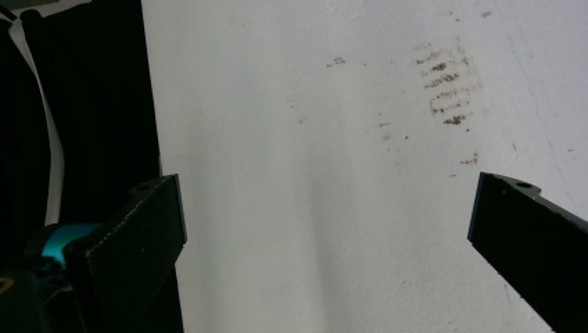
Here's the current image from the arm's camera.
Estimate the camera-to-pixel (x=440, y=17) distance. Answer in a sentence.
Measured from the camera, pixel (x=440, y=17) is 9.8 inches away.
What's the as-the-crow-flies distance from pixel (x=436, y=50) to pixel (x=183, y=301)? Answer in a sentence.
The segment joining pixel (x=436, y=50) and pixel (x=183, y=301) has a length of 11.2 inches.
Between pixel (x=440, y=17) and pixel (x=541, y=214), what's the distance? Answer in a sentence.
The straight-line distance between pixel (x=440, y=17) and pixel (x=541, y=214) is 9.1 inches.
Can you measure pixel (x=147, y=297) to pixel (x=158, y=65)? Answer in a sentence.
The segment joining pixel (x=147, y=297) and pixel (x=158, y=65) has a length of 9.5 inches.
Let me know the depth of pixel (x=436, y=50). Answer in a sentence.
The z-distance from the camera to pixel (x=436, y=50) is 9.7 inches.
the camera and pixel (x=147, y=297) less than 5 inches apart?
Yes
